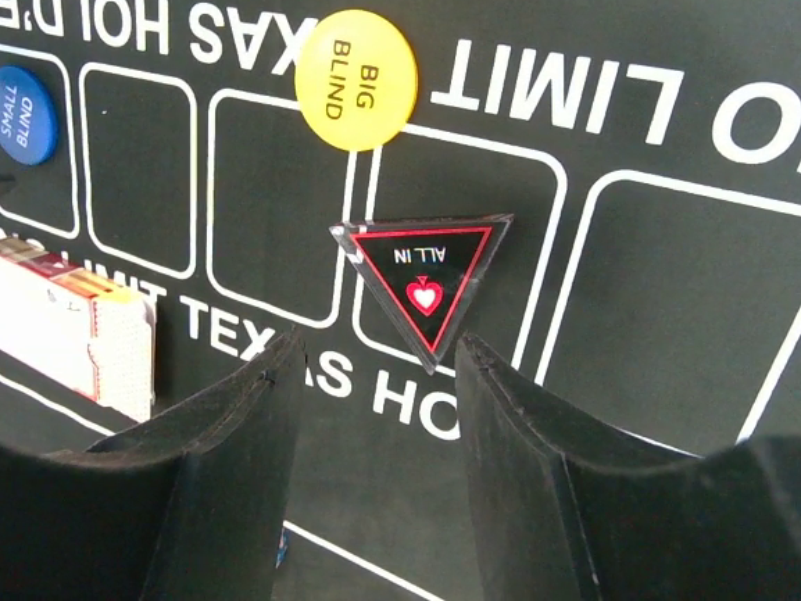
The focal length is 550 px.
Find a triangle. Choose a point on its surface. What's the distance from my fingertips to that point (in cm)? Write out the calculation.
Where the fingertips would meet: pixel (378, 345), depth ≈ 14.9 cm
Triangle: pixel (421, 267), depth ≈ 20.6 cm
Forward = object depth - fingertip depth = 20.6 - 14.9 = 5.7 cm
Right of the fingertips ≈ 1.6 cm
Down from the fingertips ≈ -2.2 cm
Total distance = sqrt(forward^2 + right^2 + down^2) = sqrt(5.7^2 + 1.6^2 + (-2.2)^2) = 6.3 cm
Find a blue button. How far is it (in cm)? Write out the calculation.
Pixel: (24, 122)
Opposite edges: (5, 66), (38, 163)
Size in pixels = sqrt((38 - 5)^2 + (163 - 66)^2) = 102 px
Real size ≈ 4.9 cm
Distance = focal length * real size / size in pixels = 550 * 4.9 / 102 = 26.4 cm
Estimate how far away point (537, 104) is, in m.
0.178
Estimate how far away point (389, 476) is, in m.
0.253
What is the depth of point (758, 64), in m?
0.151
